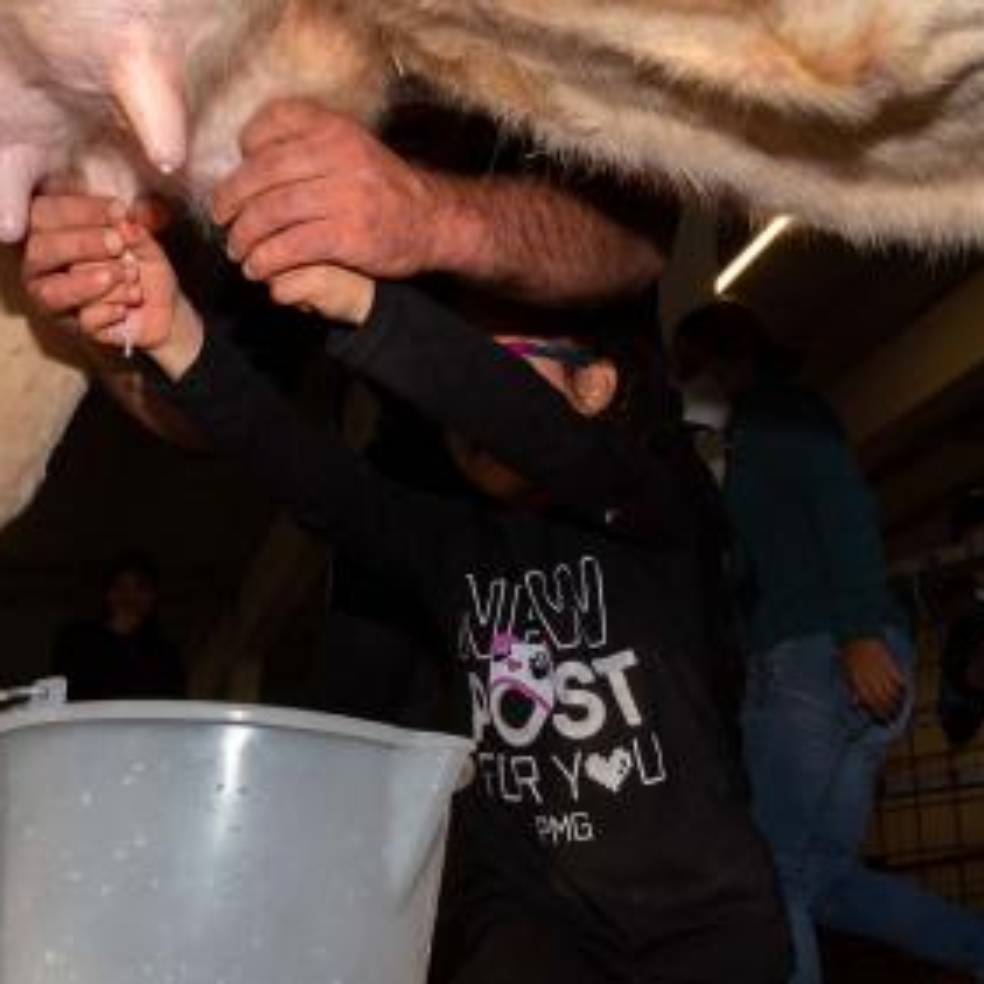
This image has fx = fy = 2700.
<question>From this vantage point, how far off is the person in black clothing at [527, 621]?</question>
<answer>Estimated at 2382 mm.</answer>
